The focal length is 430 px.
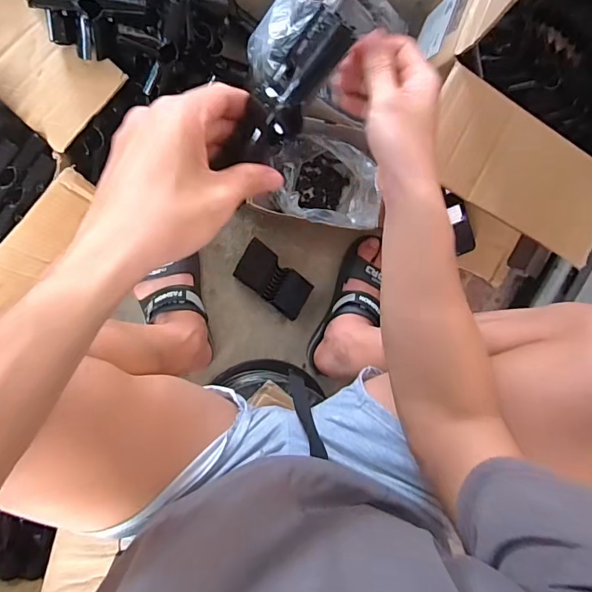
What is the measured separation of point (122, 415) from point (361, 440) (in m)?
0.27

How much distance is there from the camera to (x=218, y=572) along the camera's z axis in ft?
1.03

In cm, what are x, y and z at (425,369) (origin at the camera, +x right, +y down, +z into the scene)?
(11.0, 6.2, 38.3)

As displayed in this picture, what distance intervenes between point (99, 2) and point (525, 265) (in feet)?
2.54

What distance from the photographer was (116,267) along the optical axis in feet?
0.70

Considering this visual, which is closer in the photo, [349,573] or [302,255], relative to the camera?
[349,573]

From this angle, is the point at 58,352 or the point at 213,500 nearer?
the point at 58,352

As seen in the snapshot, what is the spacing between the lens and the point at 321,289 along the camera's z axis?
29.98 inches

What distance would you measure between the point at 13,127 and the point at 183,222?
1.431 feet

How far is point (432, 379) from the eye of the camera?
1.248ft

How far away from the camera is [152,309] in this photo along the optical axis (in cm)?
64.9

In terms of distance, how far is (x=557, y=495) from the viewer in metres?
0.30

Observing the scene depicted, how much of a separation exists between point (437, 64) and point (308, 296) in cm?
38.7

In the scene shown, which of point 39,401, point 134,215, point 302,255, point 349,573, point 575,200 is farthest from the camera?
point 302,255

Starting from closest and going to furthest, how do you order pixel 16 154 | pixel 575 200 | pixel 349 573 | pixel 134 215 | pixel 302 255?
pixel 134 215
pixel 349 573
pixel 16 154
pixel 575 200
pixel 302 255

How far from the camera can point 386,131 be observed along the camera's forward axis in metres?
0.35

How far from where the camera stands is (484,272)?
810 millimetres

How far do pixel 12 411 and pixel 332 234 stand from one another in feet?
1.93

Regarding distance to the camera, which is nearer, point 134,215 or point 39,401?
point 134,215

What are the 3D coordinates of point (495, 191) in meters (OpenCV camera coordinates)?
(0.254, -0.136, 0.561)

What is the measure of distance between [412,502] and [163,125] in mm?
442

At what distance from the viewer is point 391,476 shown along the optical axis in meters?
0.49

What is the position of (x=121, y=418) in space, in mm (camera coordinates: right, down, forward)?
(-150, 103, 365)
